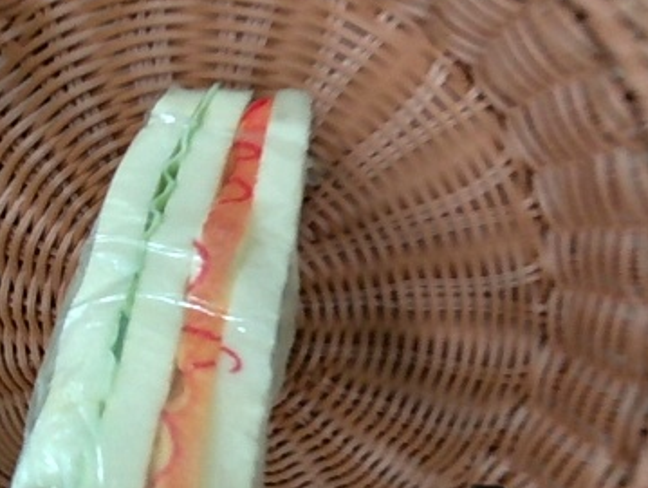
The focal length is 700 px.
Ranking the surface at 284,235 and the plastic-wrapped triangular white-bread sandwich @ 181,387 by distance from the camera, which comes out farther?
surface at 284,235

What is the distance between the camera and the surface at 71,443, in metres?
0.141

Along the optical axis, what's the offset from the surface at 114,391 to the surface at 233,187, in metres?
0.033

quick q: the surface at 212,328 under 0.09 m from the cam? Yes or no?
no

